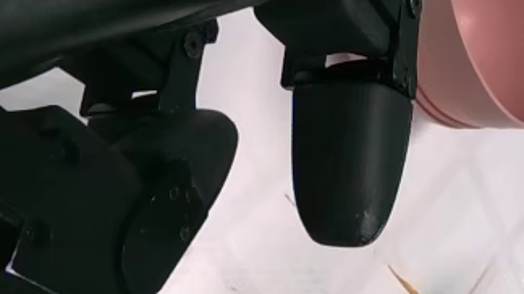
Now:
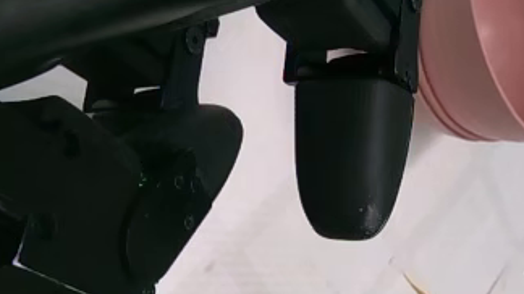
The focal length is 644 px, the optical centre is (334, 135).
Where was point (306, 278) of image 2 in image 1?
[287, 266]
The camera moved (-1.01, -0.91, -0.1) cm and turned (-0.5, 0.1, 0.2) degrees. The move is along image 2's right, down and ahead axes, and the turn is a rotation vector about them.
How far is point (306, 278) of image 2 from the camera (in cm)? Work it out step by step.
Match in image 1: (287, 266)
Lens distortion: small
Corrected for the turn = (287, 266) rotated by (0.5, -0.1, -0.2) degrees = (286, 260)
Parallax in x = 286 − 306 = -20 px
Pixels from centre = 286 − 334 = -48 px
Depth = (focal length × move right − pixels from centre × move ahead) ÷ parallax = (644 × (-1.01) − (-48) × (-0.1)) ÷ (-20) = (-650.44 − 4.8) ÷ (-20) = -655.24 ÷ (-20) = 32.8 cm
